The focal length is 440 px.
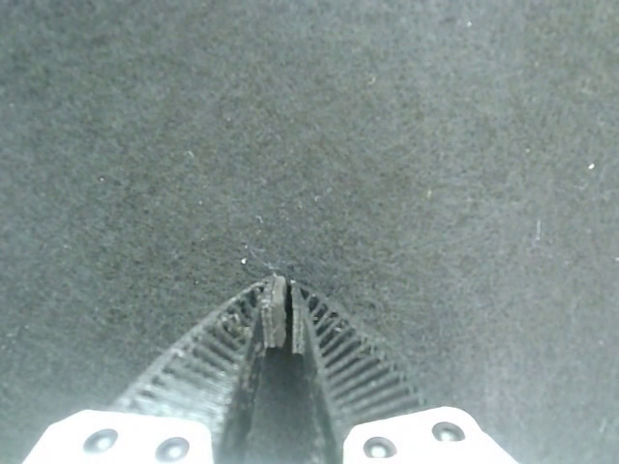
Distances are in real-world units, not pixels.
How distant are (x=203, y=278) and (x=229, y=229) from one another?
0.018 meters

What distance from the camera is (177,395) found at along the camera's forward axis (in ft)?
0.288

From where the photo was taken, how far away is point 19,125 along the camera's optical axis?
15.0cm

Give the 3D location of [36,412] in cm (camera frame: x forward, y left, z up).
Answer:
(13.8, 8.5, -5.9)

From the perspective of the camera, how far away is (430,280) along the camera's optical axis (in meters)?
0.144

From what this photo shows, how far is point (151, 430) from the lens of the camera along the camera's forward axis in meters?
0.074

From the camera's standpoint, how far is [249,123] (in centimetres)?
14.7

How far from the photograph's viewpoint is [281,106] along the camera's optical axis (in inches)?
5.74

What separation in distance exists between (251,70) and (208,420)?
108mm

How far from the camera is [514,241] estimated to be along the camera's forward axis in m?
0.142

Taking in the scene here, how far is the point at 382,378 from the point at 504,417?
77 millimetres

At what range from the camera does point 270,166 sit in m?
0.147

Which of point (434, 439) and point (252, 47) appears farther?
point (252, 47)

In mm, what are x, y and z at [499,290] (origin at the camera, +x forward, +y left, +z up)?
(143, -63, -21)

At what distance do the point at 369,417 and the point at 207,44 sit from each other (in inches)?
4.85

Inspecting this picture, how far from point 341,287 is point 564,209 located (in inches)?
2.96

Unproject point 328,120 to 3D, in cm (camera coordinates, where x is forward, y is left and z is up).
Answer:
(14.5, -0.8, 3.5)

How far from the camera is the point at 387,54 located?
14.3 cm

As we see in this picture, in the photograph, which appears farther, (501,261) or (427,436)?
(501,261)

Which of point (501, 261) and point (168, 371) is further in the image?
point (501, 261)

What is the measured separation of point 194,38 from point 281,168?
0.052 metres
